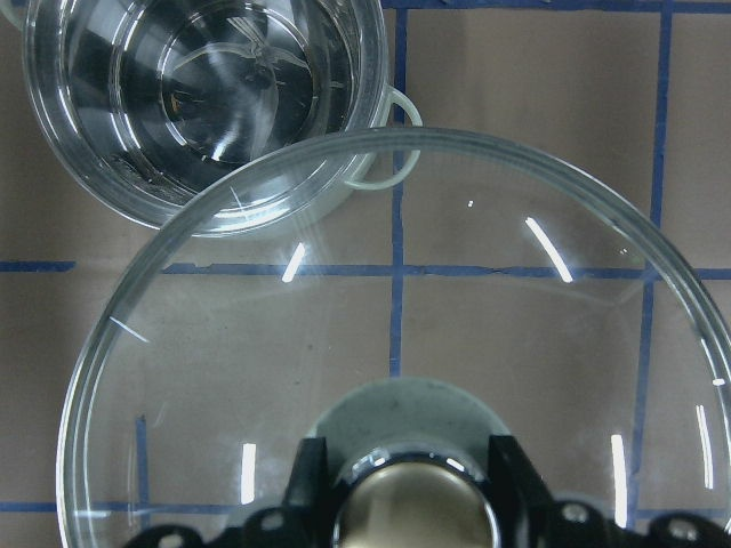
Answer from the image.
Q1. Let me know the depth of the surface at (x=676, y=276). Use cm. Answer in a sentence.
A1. The estimated depth of the surface at (x=676, y=276) from the camera is 20cm.

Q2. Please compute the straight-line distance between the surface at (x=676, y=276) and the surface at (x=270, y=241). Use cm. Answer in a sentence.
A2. The 3D distance between the surface at (x=676, y=276) and the surface at (x=270, y=241) comes to 36cm.

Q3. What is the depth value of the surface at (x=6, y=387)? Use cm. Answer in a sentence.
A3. The estimated depth of the surface at (x=6, y=387) from the camera is 51cm.

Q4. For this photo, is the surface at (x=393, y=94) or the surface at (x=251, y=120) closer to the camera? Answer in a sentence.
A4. Comparing the surface at (x=393, y=94) with the surface at (x=251, y=120), the nearer to the camera is the surface at (x=393, y=94).

